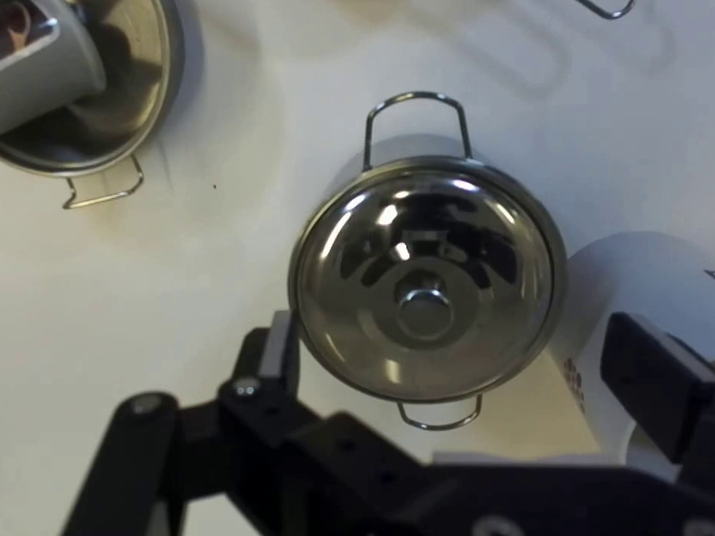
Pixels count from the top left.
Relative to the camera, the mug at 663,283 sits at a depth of 21.2 cm.
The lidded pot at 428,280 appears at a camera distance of 18.0 cm.
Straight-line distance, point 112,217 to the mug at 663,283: 24.2 cm.
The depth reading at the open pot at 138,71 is 23.9 cm.
